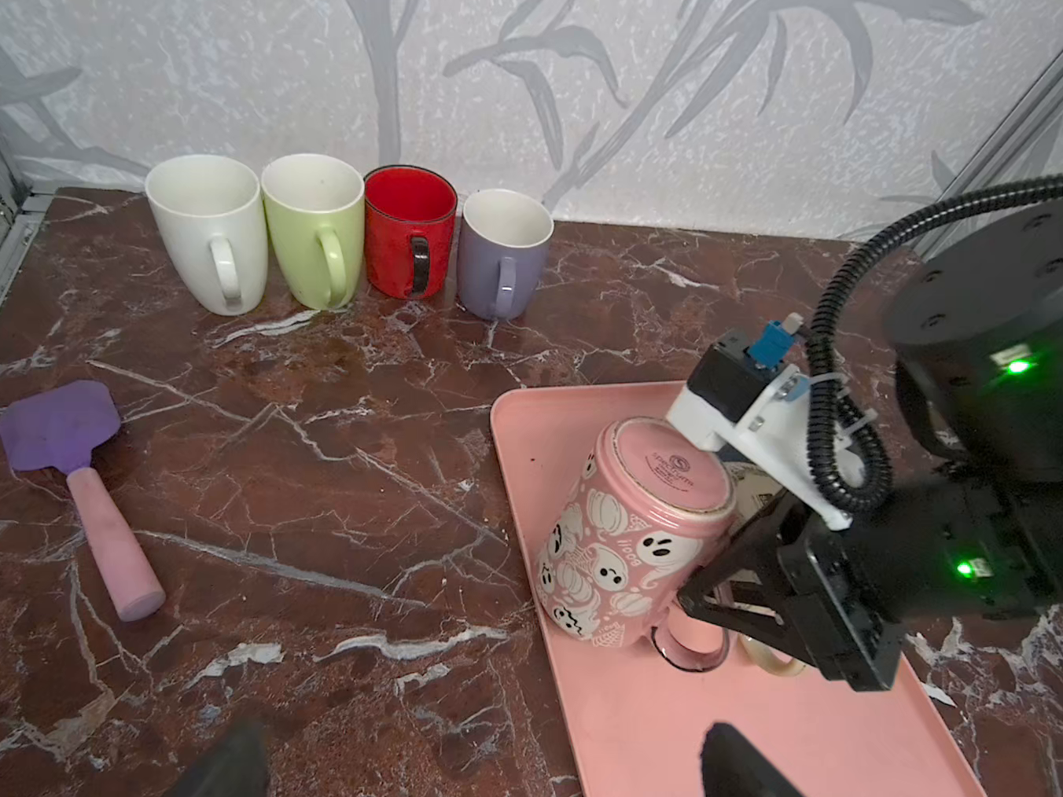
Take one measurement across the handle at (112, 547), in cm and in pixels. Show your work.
True size ≈ 10.5 cm
Edge pixels: (74, 470), (146, 615)
Apparent size = √((146 - 74)² + (615 - 470)²) = 162 px
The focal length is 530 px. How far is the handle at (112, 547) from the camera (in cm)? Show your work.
Depth = focal length · true size / apparent size = 530 · 10.5 / 162 = 34.4 cm
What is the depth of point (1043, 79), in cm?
66.0
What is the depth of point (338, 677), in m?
0.332
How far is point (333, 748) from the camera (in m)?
0.310
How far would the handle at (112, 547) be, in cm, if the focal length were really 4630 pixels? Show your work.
Depth = focal length · true size / apparent size = 4630 · 10.5 / 162 = 300.1 cm
